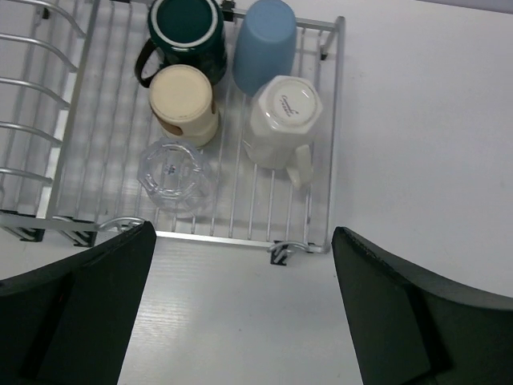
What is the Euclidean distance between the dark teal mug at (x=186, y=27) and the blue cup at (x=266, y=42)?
8.8cm
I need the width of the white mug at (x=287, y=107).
6.8cm
